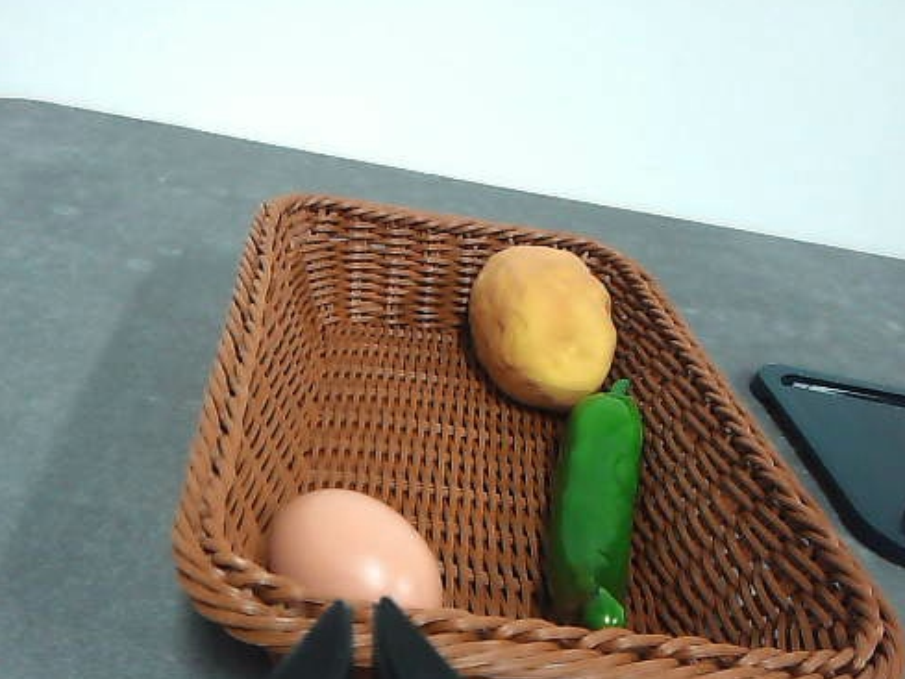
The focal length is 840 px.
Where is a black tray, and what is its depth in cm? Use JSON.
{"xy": [868, 450], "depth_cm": 43.4}
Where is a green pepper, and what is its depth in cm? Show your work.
Position in the image: (595, 502)
Edges: (553, 498), (635, 506)
Size in pixels = sqrt((635 - 553)^2 + (506 - 498)^2) = 82 px
Real size ≈ 2.9 cm
Depth = focal length * real size / size in pixels = 840 * 2.9 / 82 = 29.7 cm
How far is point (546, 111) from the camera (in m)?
0.679
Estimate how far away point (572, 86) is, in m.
0.667
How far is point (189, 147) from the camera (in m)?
0.654
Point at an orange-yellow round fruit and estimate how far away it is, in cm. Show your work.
Position in the image: (545, 322)
Edges: (471, 329), (615, 329)
Size in pixels = 615 - 471 = 144 px
Real size ≈ 6.6 cm
Depth = focal length * real size / size in pixels = 840 * 6.6 / 144 = 38.5 cm
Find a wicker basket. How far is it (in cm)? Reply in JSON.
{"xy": [315, 332], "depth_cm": 41.2}
